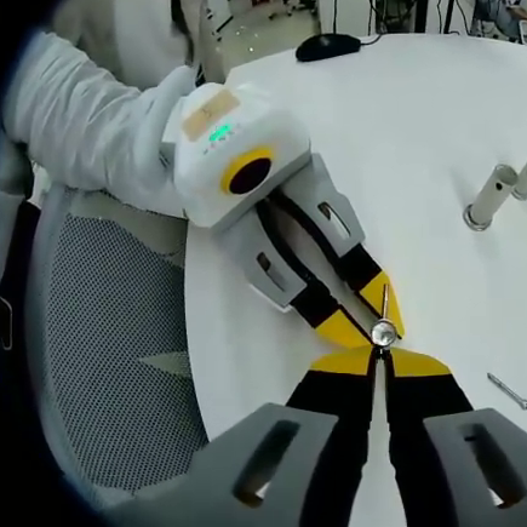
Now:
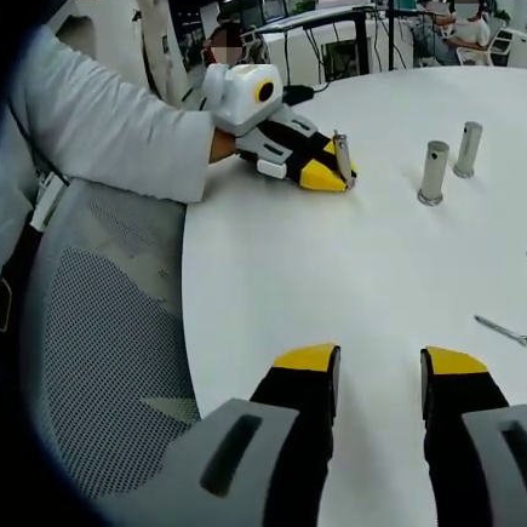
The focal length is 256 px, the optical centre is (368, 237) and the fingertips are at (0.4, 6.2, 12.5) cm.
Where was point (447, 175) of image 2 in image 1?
[504, 204]
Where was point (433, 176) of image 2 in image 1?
[489, 203]
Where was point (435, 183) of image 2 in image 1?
[488, 210]
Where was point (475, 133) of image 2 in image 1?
out of view
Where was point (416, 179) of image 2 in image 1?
[467, 193]
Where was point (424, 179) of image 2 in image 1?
[477, 201]
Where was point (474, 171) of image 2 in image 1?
out of view
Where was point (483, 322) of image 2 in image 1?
[494, 381]
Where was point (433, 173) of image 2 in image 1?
[490, 201]
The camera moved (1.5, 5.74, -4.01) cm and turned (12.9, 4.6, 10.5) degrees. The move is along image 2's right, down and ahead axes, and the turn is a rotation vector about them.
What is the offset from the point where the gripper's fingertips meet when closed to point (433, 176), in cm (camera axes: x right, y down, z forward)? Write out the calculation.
Match in image 1: (489, 203)
Lens distortion: large, but it has little effect on this depth
With the camera's turn undone = (489, 203) rotated by (-12.9, -4.6, -10.5) degrees = (461, 242)
Parallax in y = 242 − 176 = 66 px
Pixels from centre = 242 − 237 = 5 px
Depth = (focal length × move down − pixels from centre × move ahead) / parallax = (256 × 5.74 − 5 × (-4.01)) / 66 = (1469.44 − (-20.05)) / 66 = 1489.49 / 66 = 22.6 cm
Right of the camera ≈ 5.9 cm
Down from the camera ≈ -5.7 cm
Offset = (right, down, depth) − fingertips = (5.9, -5.7, 22.6) − (0.4, 6.2, 12.5) = (5.5, -11.9, 10.1) cm
Between the fingers? no
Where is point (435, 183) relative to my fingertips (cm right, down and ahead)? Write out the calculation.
Match in image 1: (488, 210)
Lens distortion: small
With the camera's turn undone = (488, 210) rotated by (-12.9, -4.6, -10.5) degrees = (462, 249)
Parallax in y = 249 − 183 = 66 px
Pixels from centre = 249 − 237 = 12 px
Depth = (focal length × move down − pixels from centre × move ahead) / parallax = (256 × 5.74 − 12 × (-4.01)) / 66 = (1469.44 − (-48.12)) / 66 = 1517.56 / 66 = 23.0 cm
Right of the camera ≈ 6.2 cm
Down from the camera ≈ -5.1 cm
Offset = (right, down, depth) − fingertips = (6.2, -5.1, 23.0) − (0.4, 6.2, 12.5) = (5.8, -11.3, 10.5) cm
Between the fingers? no
